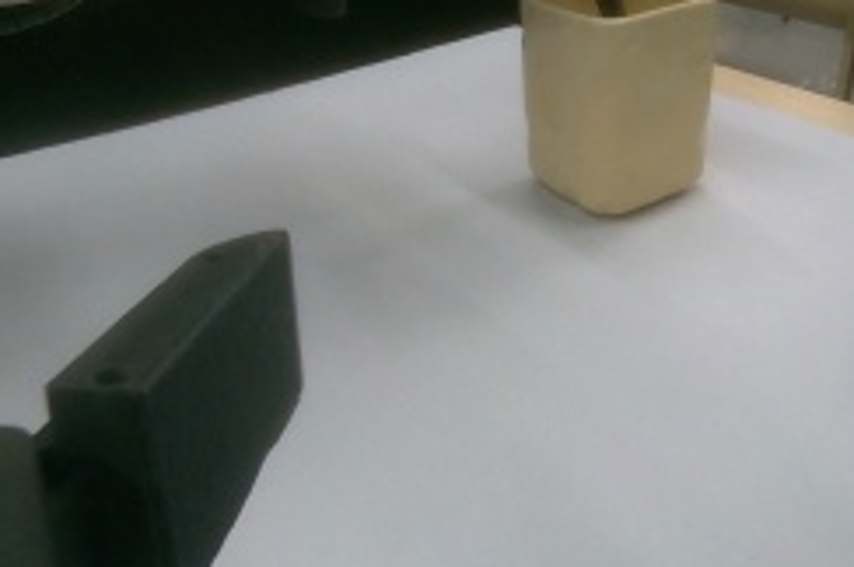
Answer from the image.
**Give me the width of the beige cup, please. Reply in plain English.**
About 9.5 cm across.

